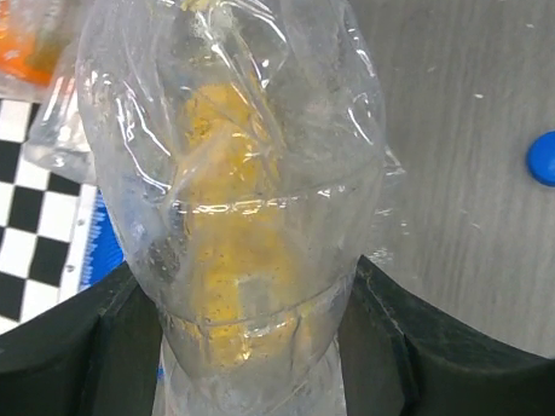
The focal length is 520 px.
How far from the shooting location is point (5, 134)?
44.9 centimetres

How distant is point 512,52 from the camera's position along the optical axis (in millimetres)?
310

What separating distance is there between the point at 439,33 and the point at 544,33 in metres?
0.06

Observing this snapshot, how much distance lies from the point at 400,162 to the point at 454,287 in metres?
0.08

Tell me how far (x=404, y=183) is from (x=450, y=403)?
0.900ft

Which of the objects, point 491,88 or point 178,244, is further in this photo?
point 491,88

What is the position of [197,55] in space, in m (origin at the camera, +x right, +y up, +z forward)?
(-0.013, 0.025, 0.084)

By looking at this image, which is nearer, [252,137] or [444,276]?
[252,137]

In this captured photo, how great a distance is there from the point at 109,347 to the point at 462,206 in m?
0.27

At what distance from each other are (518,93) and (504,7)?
2.14 inches

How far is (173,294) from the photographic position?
9.7cm

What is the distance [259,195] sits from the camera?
0.09 meters

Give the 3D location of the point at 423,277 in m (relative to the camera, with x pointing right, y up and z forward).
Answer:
(0.087, -0.041, 0.316)

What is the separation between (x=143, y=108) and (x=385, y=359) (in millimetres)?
57

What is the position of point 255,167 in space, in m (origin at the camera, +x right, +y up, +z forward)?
(-0.004, 0.007, 0.085)

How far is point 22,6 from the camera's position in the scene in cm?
37.1

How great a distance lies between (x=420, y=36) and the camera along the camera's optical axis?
1.083ft

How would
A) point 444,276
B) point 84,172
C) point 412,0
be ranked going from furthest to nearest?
point 84,172, point 412,0, point 444,276

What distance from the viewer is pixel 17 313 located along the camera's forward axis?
1.390ft

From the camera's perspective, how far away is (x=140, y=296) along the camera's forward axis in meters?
0.11

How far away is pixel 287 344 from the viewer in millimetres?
101

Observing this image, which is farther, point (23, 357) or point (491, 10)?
point (491, 10)

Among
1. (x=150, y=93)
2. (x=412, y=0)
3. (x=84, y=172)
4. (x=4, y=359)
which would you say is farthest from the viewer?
(x=84, y=172)
